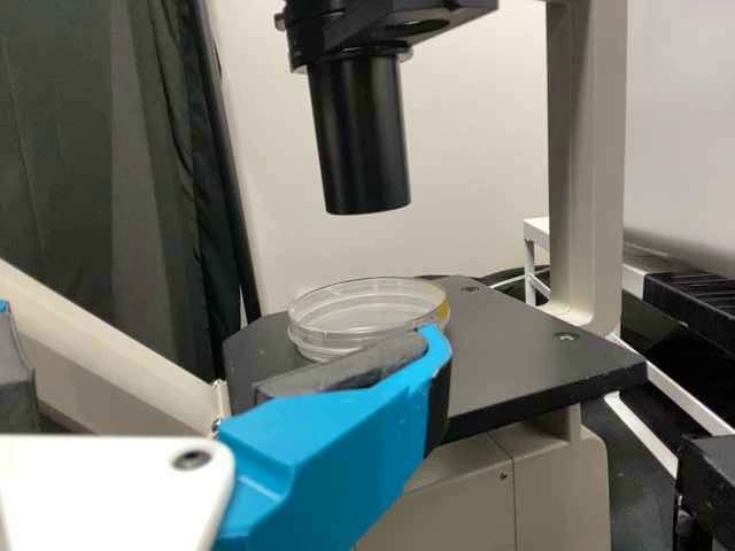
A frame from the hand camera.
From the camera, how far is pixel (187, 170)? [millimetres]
~1045 mm.
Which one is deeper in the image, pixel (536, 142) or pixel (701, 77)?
Pixel (536, 142).
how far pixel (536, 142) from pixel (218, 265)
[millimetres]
~731 mm.
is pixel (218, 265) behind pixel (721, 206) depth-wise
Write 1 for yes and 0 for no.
1
